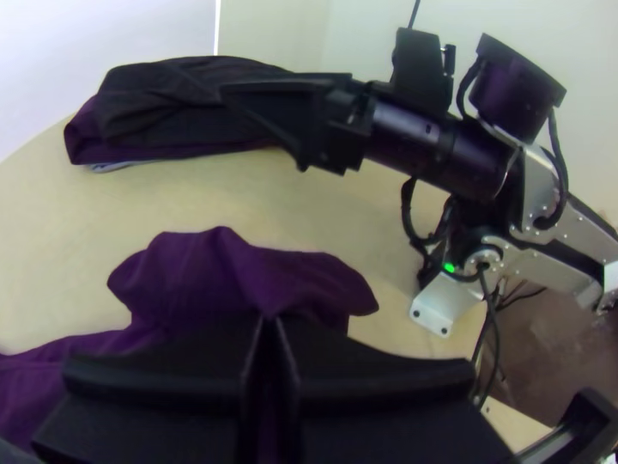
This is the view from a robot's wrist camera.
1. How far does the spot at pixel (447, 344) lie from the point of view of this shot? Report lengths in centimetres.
approximately 27.7 cm
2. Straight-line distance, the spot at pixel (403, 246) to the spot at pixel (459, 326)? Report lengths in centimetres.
approximately 11.9 cm
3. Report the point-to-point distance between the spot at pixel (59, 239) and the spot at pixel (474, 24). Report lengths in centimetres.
approximately 168.5 cm
